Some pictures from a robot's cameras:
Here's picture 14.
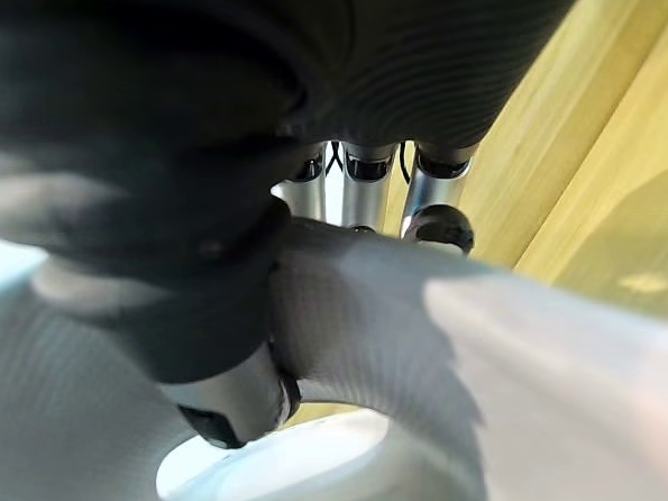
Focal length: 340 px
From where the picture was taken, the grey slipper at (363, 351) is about 0.075 m away.
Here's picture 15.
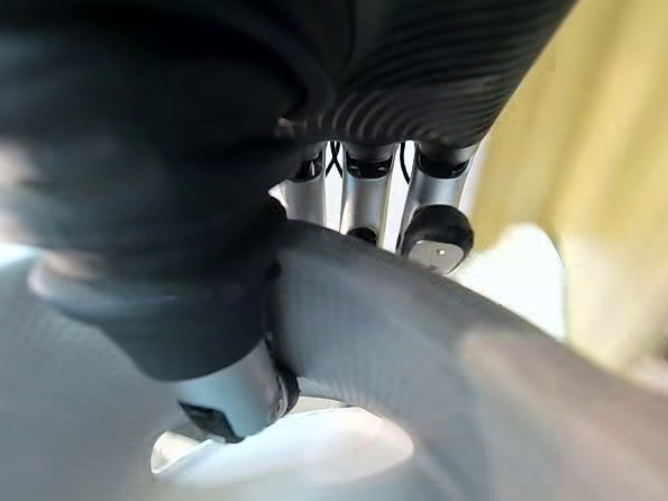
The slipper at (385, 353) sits 0.074 m from the camera.
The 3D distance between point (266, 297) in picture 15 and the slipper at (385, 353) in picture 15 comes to 0.029 m.
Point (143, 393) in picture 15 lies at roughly 0.071 m from the camera.
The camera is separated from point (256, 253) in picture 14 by 0.061 m.
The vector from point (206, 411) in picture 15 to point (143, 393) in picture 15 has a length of 0.014 m.
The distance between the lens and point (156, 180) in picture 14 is 0.045 m.
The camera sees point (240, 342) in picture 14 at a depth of 0.066 m.
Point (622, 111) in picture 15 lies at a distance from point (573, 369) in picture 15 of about 0.269 m.
